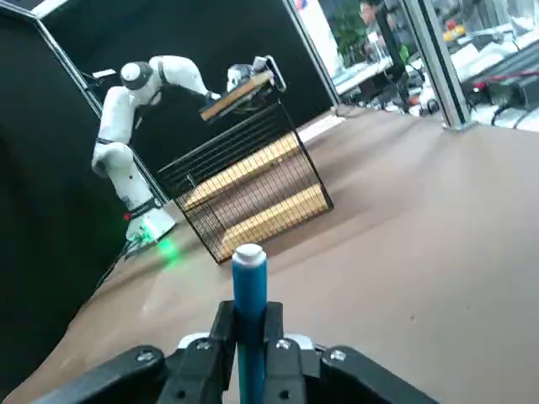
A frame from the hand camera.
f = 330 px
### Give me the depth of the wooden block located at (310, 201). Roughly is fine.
~77 cm

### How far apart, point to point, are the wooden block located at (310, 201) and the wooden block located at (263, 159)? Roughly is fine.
~17 cm

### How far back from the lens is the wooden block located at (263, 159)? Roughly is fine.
~68 cm

